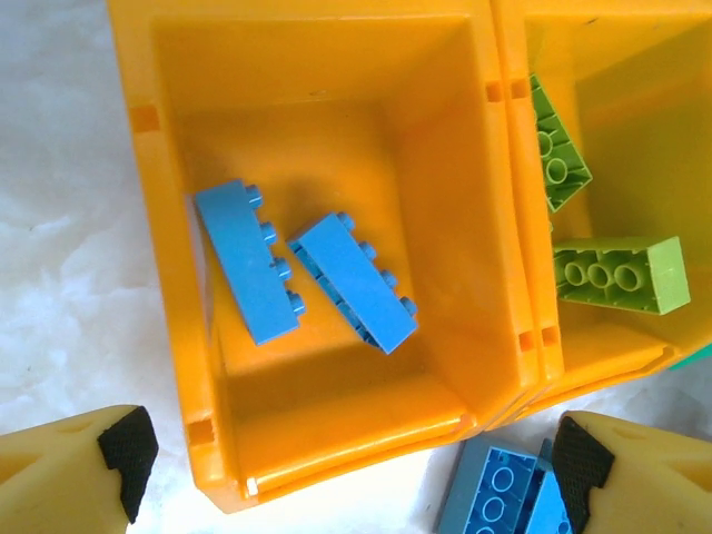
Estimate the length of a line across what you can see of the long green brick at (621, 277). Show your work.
True size ≈ 3.4 cm
Edge pixels: (621, 238), (622, 308)
Size in pixels = √((622 − 621)² + (308 − 238)²) = 70 px
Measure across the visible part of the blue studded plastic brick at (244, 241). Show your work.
True size ≈ 6.2 cm
Edge pixels: (222, 185), (282, 334)
Size in pixels = √((282 − 222)² + (334 − 185)²) = 161 px
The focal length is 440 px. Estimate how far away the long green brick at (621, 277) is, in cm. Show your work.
Distance from the camera = focal length × true size / size in pixels = 440 × 3.4 / 70 = 21.4 cm
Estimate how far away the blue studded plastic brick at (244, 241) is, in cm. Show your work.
Distance from the camera = focal length × true size / size in pixels = 440 × 6.2 / 161 = 16.9 cm
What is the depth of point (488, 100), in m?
0.149
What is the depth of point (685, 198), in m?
0.205
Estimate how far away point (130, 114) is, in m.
0.116
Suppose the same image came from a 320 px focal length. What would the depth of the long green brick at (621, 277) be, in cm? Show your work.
Distance from the camera = focal length × true size / size in pixels = 320 × 3.4 / 70 = 15.5 cm
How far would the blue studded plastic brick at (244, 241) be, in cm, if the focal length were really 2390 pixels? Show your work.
Distance from the camera = focal length × true size / size in pixels = 2390 × 6.2 / 161 = 92.0 cm
